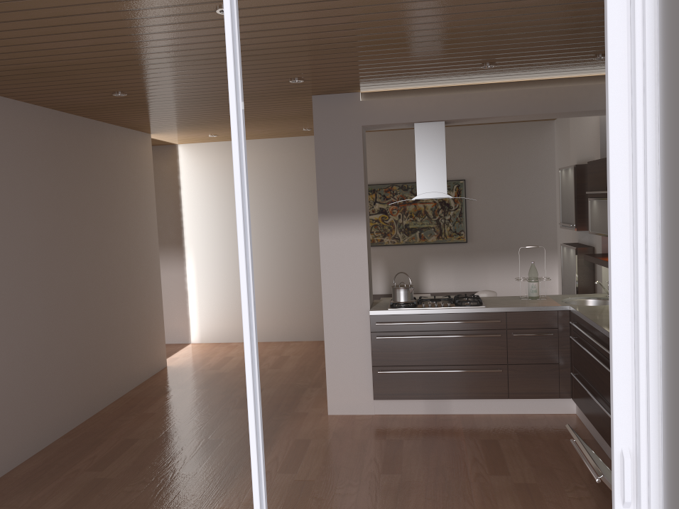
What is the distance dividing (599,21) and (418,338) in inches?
108

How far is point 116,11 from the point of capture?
110 inches

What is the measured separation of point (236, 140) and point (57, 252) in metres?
3.96

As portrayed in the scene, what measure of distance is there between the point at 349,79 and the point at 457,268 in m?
4.05

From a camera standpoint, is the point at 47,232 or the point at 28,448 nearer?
the point at 28,448

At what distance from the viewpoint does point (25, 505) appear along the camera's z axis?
13.0 feet

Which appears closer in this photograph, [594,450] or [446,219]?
[594,450]

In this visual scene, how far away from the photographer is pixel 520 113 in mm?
5012

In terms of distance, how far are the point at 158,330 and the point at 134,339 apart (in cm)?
61

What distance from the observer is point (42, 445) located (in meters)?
4.90

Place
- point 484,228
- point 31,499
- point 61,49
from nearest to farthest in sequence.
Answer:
point 61,49
point 31,499
point 484,228

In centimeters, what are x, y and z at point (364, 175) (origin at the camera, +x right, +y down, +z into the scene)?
(21, -66, 527)

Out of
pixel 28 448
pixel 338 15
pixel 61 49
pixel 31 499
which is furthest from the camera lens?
pixel 28 448

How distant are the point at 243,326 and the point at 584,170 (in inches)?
183

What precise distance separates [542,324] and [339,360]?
5.53ft

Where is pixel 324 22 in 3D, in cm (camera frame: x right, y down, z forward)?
(-7, -116, 313)

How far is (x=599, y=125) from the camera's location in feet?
17.8

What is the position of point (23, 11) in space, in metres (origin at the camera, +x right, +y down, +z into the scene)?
(-1.37, -1.06, 2.72)

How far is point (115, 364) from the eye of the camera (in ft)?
20.1

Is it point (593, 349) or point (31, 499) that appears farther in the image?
point (593, 349)

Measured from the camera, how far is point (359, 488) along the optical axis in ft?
13.1

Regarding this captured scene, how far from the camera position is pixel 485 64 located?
4.32 m

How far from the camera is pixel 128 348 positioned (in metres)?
6.42
